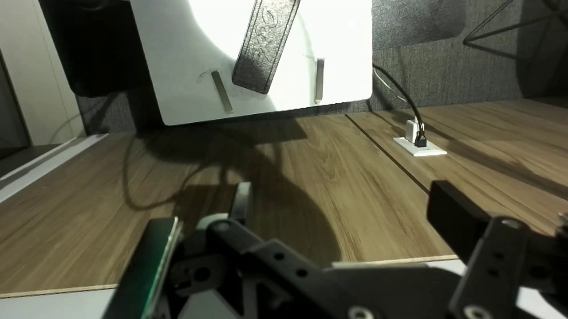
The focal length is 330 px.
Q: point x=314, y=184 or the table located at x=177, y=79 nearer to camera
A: table located at x=177, y=79
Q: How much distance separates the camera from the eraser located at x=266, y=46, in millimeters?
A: 407
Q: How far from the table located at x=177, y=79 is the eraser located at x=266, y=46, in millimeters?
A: 134
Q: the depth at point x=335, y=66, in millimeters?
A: 436
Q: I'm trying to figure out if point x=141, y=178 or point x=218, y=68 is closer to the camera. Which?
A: point x=218, y=68
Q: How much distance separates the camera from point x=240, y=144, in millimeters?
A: 1004
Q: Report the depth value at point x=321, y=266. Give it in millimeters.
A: 455
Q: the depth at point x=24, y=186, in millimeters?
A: 824
